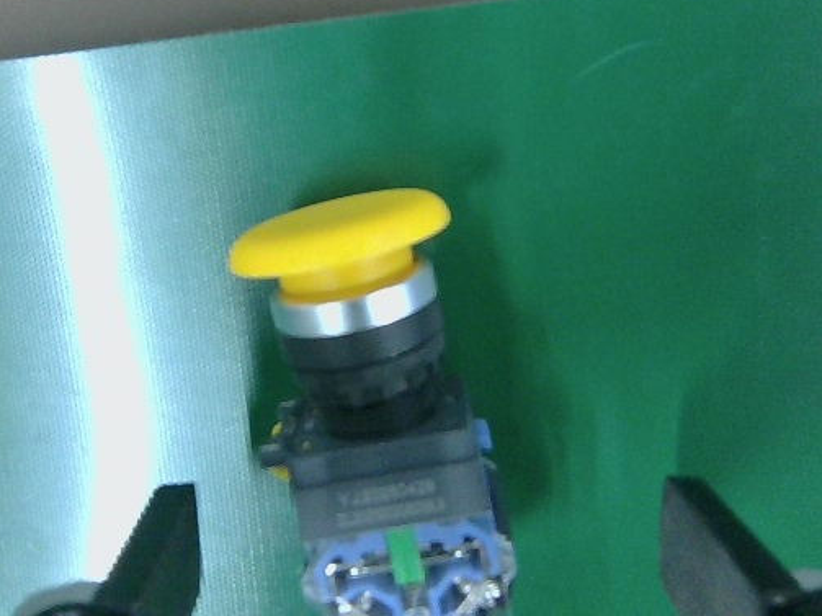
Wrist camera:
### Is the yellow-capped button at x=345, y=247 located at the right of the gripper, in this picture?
No.

